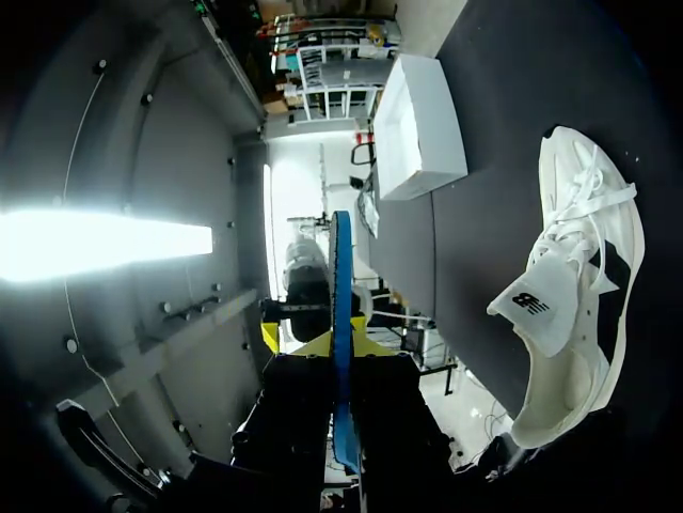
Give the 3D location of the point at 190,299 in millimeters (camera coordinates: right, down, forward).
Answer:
(-2407, 750, 2914)

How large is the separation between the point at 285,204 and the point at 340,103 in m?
2.62

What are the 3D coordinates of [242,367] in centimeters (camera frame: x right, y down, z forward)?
(-221.4, 252.7, 415.7)

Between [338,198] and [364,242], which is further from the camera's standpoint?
[338,198]

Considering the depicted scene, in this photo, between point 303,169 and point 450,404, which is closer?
point 450,404

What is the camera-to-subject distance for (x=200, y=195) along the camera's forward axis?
10.778 feet

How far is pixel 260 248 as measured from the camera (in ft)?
15.42

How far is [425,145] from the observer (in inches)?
13.77

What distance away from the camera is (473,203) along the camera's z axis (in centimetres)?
36.2

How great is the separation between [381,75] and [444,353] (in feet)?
11.92

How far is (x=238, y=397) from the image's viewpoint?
364.4 cm

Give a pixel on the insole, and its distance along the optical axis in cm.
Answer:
[342,321], 9.0 cm

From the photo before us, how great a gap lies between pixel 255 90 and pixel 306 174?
2.27m

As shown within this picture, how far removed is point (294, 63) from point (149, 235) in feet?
10.02

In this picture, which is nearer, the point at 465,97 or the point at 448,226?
the point at 465,97

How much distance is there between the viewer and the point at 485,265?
0.34m

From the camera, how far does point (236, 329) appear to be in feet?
13.91

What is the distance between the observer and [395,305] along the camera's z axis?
2.64 metres
